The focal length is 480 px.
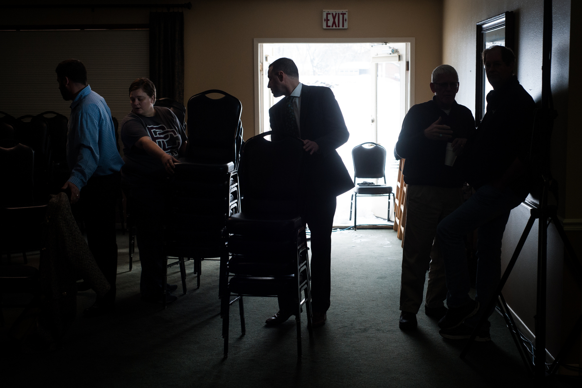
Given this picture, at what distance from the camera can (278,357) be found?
2531 mm

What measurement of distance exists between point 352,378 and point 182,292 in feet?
5.76

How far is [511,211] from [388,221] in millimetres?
3323

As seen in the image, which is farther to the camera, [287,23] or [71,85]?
[287,23]

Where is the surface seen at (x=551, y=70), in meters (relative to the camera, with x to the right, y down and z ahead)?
(1.27, -0.60, 2.36)

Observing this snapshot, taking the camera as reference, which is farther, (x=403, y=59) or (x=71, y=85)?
(x=403, y=59)

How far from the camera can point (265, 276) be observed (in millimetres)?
2527

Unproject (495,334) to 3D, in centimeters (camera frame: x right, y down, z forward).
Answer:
(117, 81, 278)

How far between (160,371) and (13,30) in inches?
210

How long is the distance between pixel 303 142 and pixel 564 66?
4.20 feet

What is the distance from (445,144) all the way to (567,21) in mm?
836

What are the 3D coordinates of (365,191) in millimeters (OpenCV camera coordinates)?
(896, -35, 5848)

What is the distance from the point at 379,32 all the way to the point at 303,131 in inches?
138

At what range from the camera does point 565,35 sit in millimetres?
2182

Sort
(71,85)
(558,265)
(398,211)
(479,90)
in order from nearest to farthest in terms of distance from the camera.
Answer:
(558,265) < (71,85) < (479,90) < (398,211)

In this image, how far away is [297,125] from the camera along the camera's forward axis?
9.25 ft

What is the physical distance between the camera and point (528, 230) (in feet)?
7.12

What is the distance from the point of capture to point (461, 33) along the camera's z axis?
15.3 feet

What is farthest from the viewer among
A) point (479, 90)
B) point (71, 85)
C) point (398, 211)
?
point (398, 211)

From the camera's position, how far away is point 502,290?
10.4 ft

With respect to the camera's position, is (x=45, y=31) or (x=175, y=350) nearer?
(x=175, y=350)

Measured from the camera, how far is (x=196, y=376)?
233 centimetres

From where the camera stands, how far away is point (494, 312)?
10.3 ft
